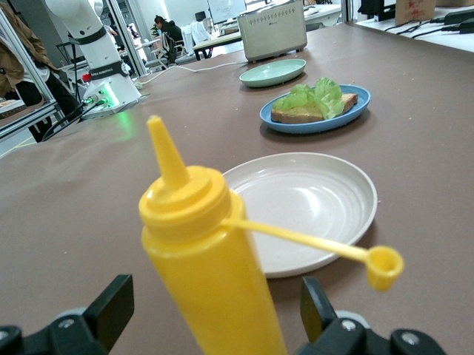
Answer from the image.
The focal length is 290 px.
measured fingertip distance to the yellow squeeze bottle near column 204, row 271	6.2 cm
